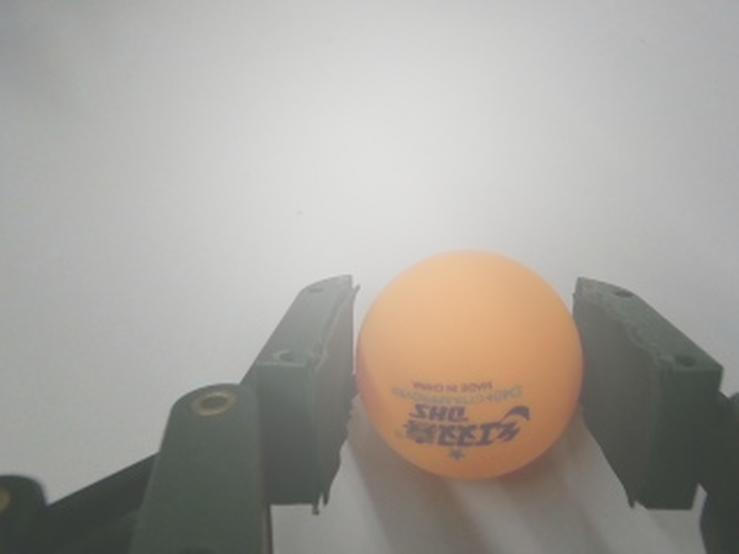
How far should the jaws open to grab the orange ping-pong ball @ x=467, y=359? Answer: ~0.033 m.
